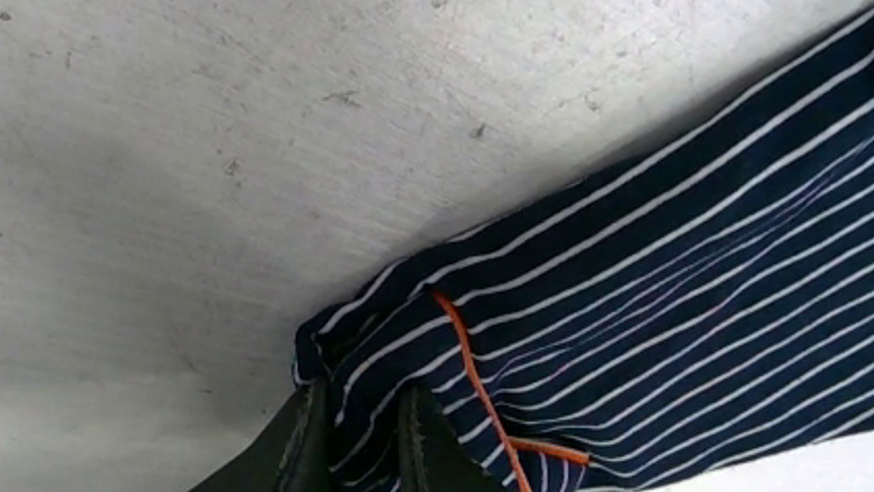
The garment at <829, 263>, left of the hand or right of it?
Right.

